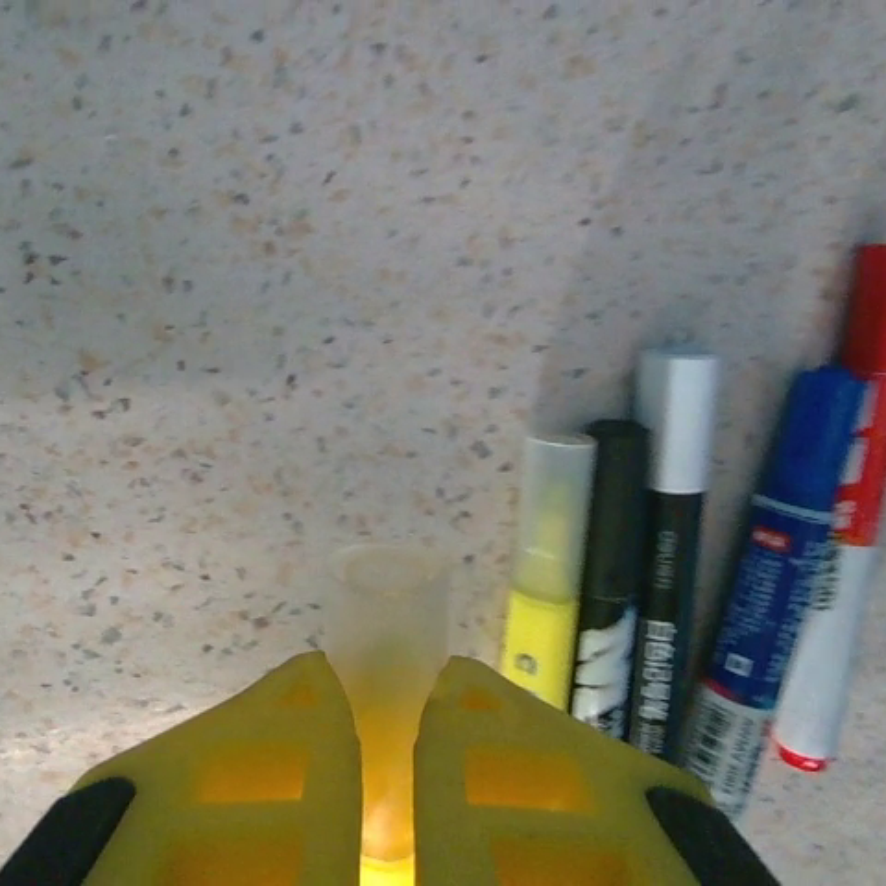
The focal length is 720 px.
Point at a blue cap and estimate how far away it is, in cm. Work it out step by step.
Pixel: (826, 397)
Edges: (797, 504), (833, 366)
Span in pixels = sqrt((833 - 797)^2 + (504 - 366)^2) = 143 px
Real span: about 3.4 cm
Depth = focal length * real span / span in pixels = 720 * 3.4 / 143 = 17.1 cm
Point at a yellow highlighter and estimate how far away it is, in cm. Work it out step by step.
Pixel: (558, 462)
Edges: (513, 565), (579, 572)
Span in pixels = sqrt((579 - 513)^2 + (572 - 565)^2) = 66 px
Real span: about 1.4 cm
Depth = focal length * real span / span in pixels = 720 * 1.4 / 66 = 15.3 cm
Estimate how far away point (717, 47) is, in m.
0.15
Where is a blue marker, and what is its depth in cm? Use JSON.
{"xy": [789, 552], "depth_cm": 17.2}
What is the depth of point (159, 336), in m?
0.13
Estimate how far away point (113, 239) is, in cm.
12.2
